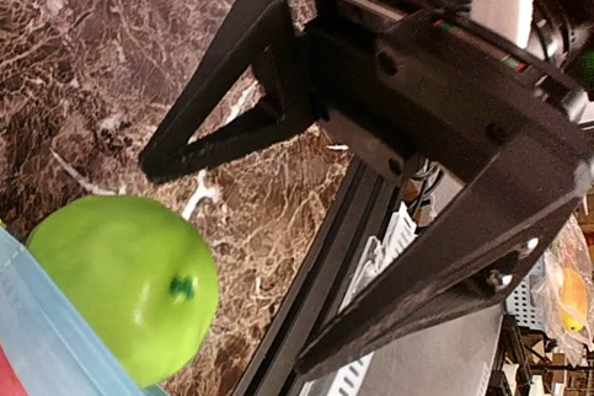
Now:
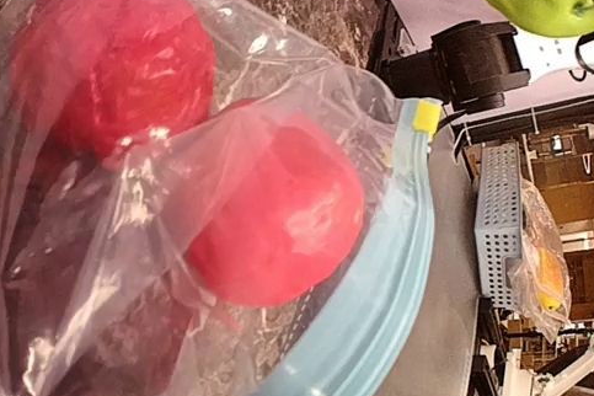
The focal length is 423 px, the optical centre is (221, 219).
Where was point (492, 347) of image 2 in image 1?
[515, 366]
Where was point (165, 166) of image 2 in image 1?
hidden
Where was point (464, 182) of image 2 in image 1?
hidden
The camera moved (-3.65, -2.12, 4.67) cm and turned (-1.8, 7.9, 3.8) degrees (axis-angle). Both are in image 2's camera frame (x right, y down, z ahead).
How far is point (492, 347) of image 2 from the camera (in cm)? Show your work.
In image 1: (515, 366)
Lens distortion: too large to triangulate
Depth: about 66.7 cm
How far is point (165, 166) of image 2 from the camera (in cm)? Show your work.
In image 1: hidden, so can't triangulate
Depth: about 12.2 cm
